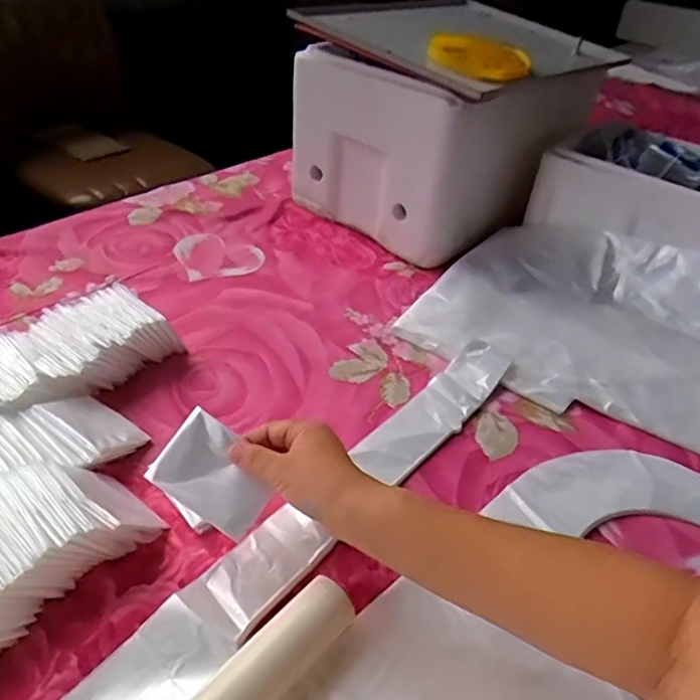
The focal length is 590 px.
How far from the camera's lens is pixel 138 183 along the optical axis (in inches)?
53.15

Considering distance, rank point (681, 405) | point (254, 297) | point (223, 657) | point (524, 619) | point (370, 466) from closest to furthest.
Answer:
1. point (524, 619)
2. point (223, 657)
3. point (370, 466)
4. point (681, 405)
5. point (254, 297)

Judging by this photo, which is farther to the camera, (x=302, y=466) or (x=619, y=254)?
(x=619, y=254)

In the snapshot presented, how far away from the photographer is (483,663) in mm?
408

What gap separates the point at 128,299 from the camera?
61.2 centimetres

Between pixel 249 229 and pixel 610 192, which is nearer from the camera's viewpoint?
pixel 610 192

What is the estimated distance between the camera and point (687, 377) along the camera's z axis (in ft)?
2.188

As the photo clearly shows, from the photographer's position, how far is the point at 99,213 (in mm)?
844

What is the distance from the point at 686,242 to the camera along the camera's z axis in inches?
29.39

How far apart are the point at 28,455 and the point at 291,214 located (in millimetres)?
544

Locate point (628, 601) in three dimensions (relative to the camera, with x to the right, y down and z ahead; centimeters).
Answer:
(15.5, 14.1, 32.8)

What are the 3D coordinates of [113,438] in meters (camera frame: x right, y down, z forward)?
(-0.208, 0.077, 0.516)

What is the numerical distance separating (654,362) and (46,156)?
1.358 m

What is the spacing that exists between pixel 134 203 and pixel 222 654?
686mm

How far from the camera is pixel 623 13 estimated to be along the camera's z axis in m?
2.280

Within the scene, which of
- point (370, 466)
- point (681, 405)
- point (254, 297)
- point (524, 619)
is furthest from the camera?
point (254, 297)

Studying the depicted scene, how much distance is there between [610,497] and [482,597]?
239 millimetres

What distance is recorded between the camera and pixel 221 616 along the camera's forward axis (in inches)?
16.43

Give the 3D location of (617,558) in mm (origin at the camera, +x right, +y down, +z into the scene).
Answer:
(156, 122, 343)

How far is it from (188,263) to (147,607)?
0.467 metres

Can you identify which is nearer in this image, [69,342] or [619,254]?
[69,342]

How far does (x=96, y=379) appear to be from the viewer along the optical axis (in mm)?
563

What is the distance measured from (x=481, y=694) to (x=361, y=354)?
36.1 centimetres
